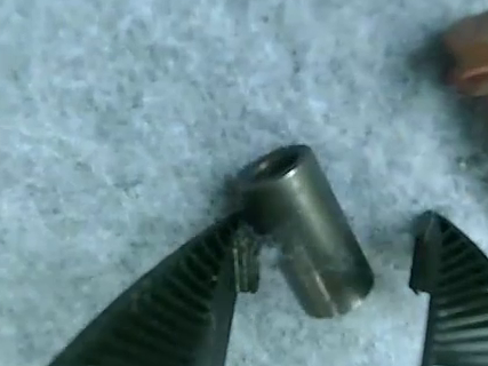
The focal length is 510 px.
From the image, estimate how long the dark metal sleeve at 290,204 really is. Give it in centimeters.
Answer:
I'd guess 3.8 cm.
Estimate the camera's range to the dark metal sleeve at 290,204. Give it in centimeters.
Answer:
It's 10.3 cm away.
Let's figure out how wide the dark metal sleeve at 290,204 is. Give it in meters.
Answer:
My estimate is 0.015 m.
